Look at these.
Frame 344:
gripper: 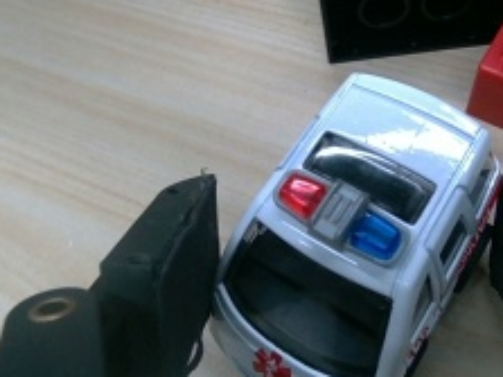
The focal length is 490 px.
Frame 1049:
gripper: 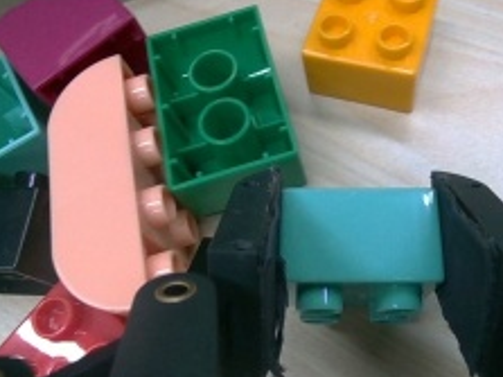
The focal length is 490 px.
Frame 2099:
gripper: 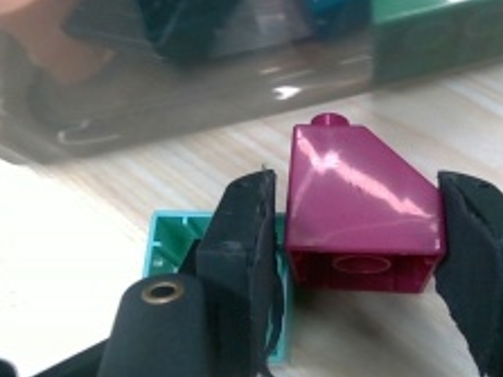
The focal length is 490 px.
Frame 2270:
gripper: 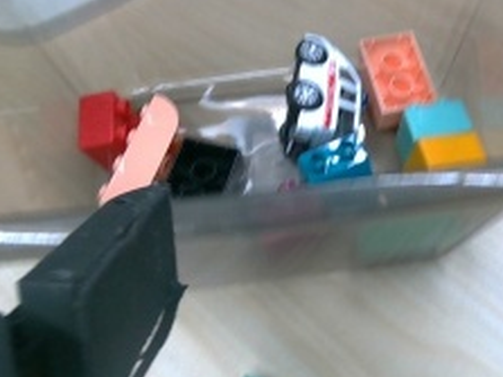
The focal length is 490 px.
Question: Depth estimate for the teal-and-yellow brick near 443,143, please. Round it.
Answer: 24 cm

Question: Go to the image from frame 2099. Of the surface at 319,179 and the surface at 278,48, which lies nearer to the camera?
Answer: the surface at 319,179

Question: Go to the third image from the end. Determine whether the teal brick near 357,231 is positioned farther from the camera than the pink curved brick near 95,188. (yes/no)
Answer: no

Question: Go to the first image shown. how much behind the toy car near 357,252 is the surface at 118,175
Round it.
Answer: 5 cm

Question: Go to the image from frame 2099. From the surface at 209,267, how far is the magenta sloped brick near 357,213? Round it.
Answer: 3 cm

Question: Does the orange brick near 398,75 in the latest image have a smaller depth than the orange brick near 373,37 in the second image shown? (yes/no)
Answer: no

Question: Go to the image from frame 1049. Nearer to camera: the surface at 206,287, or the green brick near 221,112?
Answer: the surface at 206,287

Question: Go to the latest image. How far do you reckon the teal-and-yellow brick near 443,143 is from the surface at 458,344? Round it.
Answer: 10 cm

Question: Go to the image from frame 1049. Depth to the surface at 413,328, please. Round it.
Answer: 12 cm

